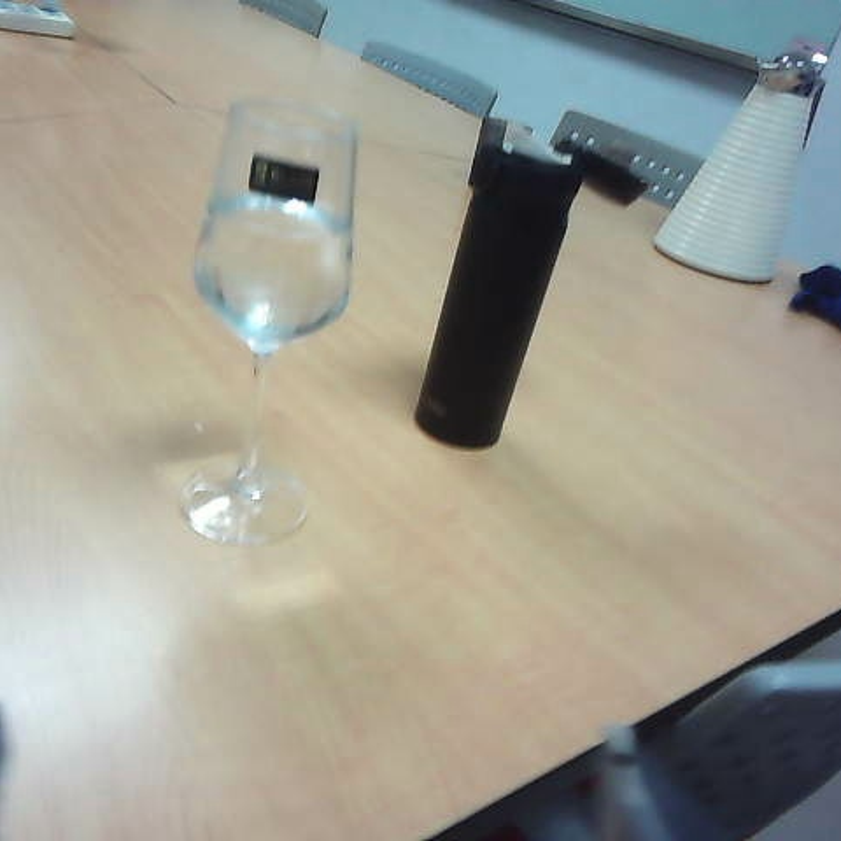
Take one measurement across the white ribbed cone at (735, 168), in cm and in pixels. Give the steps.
True size ~ 24.8 cm
Opposite edges: (710, 272), (757, 84)
Size in the image = sqrt((757 - 710)**2 + (272 - 84)**2) = 194 px
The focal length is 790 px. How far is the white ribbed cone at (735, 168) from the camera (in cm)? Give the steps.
Distance = focal length * true size / size in the image = 790 * 24.8 / 194 = 101.0 cm
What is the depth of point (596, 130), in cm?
162.3
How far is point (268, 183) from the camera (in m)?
0.343
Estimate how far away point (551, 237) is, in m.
0.499
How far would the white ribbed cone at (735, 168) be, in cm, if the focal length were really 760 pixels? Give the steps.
Distance = focal length * true size / size in the image = 760 * 24.8 / 194 = 97.2 cm
